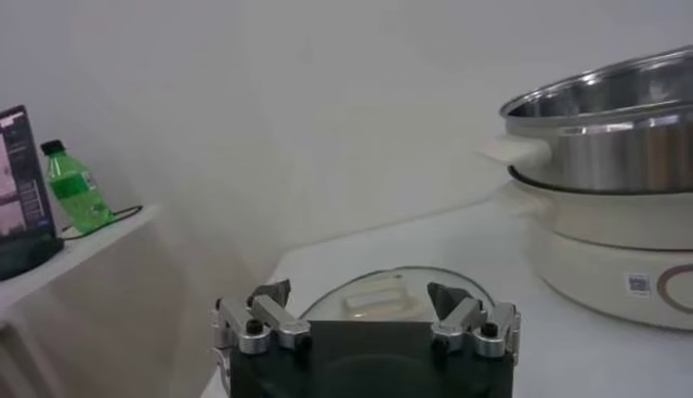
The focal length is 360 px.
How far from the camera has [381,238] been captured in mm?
721

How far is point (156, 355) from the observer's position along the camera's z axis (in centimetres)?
99.8

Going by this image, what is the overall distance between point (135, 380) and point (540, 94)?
1250 millimetres

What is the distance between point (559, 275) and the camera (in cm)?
40.7

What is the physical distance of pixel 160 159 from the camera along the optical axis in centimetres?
79.1

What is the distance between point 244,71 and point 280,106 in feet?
0.32

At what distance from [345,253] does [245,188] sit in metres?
0.27

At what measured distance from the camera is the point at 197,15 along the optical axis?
67.6 centimetres

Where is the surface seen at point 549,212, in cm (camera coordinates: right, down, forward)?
(21.3, 1.3, 37.4)

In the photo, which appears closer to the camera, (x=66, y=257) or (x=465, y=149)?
(x=66, y=257)

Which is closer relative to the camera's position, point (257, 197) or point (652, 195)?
point (652, 195)

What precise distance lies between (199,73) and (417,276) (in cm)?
57.6

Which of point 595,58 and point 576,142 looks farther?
point 595,58

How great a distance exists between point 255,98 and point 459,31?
0.41 meters

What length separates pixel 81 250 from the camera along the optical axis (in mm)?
553

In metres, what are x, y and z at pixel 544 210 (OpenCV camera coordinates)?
(0.207, 0.010, 0.374)

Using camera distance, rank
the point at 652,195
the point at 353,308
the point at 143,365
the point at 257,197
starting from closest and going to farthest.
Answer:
the point at 652,195
the point at 353,308
the point at 257,197
the point at 143,365

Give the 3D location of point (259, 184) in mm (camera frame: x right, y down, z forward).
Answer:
(-196, -35, 783)

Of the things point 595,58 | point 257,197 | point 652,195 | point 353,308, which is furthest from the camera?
point 257,197

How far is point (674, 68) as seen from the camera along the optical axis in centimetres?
43.7

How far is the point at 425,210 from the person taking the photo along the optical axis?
75.5 cm

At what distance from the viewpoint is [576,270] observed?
37.9cm

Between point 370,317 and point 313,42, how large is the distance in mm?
505
